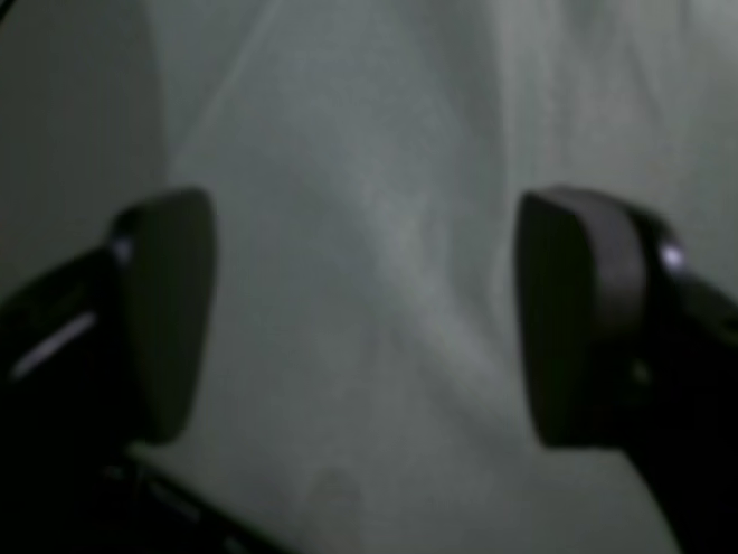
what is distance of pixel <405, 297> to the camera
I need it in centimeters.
22.9 centimeters
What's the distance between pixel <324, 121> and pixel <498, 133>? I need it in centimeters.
6.9 centimeters
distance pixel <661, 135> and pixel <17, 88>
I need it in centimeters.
26.4 centimeters
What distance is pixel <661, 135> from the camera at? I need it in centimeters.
22.9 centimeters
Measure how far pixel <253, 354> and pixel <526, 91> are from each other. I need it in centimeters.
14.7 centimeters
